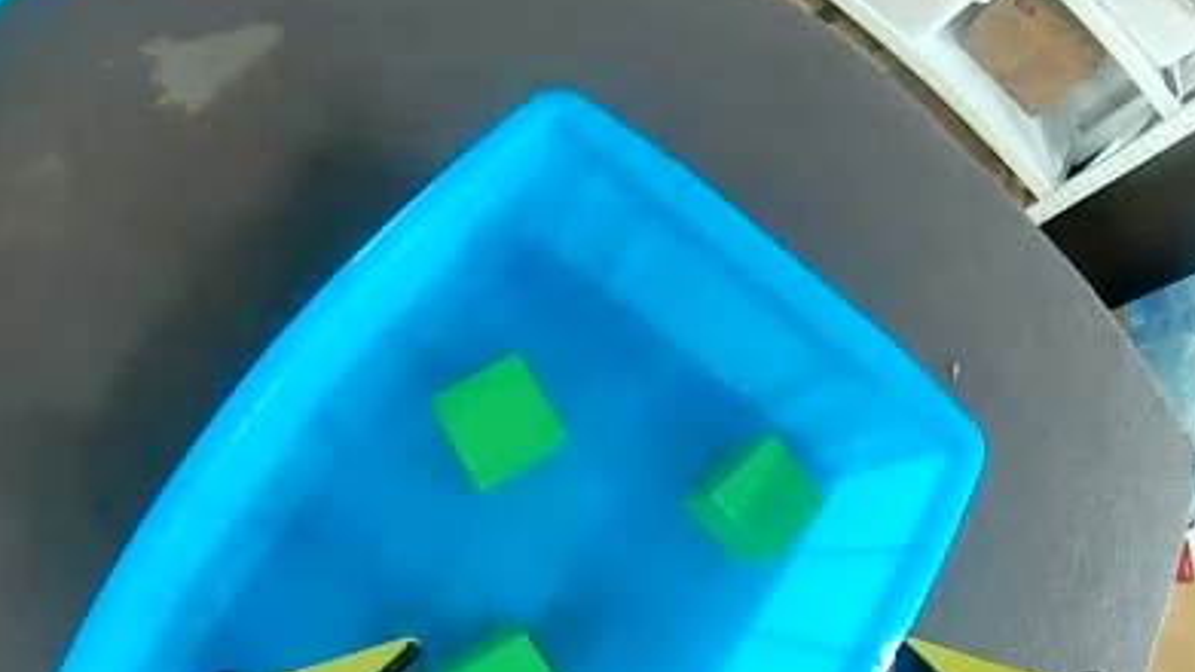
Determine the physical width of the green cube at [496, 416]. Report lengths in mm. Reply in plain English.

From the image, the width of the green cube at [496, 416] is estimated at 29mm.

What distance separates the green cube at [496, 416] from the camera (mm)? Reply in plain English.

The green cube at [496, 416] sits 173mm from the camera.

